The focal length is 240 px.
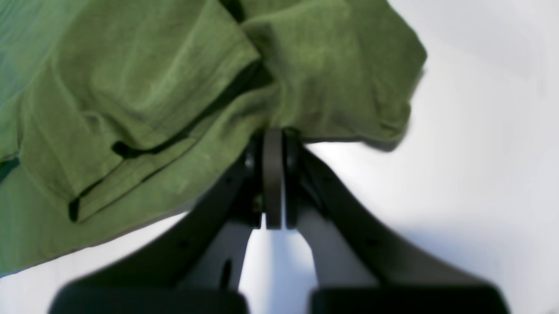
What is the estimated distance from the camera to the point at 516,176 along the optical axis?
0.363 feet

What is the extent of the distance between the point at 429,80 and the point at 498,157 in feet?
0.161

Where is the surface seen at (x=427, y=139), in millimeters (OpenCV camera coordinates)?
(76, -9, 122)

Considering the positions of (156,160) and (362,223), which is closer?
(362,223)

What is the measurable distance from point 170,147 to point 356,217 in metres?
0.120

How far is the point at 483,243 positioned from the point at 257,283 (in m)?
0.117

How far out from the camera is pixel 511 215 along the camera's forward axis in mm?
110

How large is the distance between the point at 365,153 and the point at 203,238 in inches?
3.90

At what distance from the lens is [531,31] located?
4.48 inches

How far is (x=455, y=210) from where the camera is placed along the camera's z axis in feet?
0.382

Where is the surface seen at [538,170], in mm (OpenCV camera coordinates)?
(119, 6, 108)

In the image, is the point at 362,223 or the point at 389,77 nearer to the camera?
the point at 362,223

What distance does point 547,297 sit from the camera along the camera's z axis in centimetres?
10.3

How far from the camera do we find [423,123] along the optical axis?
0.124 metres

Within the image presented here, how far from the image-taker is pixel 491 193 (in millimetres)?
113

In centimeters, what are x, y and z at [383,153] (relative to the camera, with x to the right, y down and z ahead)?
(5.5, -0.2, 12.8)

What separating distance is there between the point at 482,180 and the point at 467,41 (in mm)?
71

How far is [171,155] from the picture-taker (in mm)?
144

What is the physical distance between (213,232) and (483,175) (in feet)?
0.417

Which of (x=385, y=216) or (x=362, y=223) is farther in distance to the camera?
(x=385, y=216)

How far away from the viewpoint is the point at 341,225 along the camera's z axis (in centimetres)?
6.4
